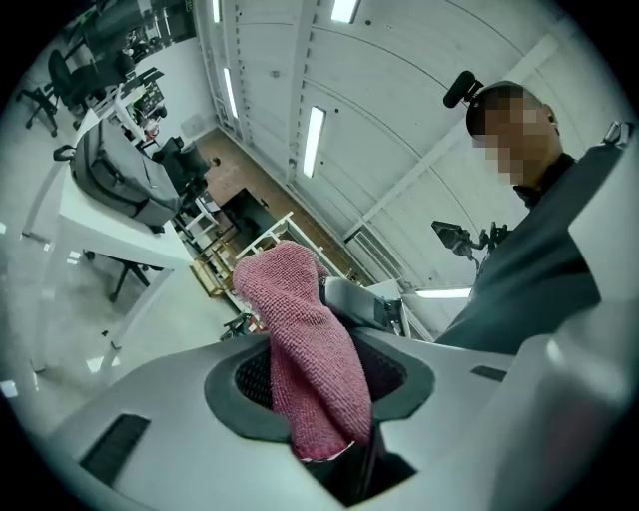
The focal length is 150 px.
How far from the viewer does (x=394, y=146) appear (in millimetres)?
1484

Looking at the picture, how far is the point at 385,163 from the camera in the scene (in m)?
1.75

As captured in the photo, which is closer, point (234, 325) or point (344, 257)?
point (234, 325)

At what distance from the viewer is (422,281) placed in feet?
9.18

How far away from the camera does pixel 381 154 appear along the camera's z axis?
169.2 cm

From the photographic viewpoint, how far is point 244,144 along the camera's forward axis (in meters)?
3.67

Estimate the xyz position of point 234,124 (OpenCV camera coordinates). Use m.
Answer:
(-2.658, -4.006, 3.383)

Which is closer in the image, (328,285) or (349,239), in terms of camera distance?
(328,285)

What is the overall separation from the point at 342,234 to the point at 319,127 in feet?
8.16

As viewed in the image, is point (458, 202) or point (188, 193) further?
point (188, 193)

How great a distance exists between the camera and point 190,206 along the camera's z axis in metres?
2.51

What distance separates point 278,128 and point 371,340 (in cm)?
392.1

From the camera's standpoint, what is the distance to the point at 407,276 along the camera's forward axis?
2.88 m

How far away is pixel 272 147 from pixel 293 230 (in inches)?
95.09

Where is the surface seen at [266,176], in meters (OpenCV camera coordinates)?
(-1.475, -2.118, 3.668)

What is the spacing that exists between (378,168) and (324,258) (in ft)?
5.82

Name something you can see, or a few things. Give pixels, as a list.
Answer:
- cloth (311,350)
- grey backpack (111,175)

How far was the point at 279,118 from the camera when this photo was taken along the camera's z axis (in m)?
2.39
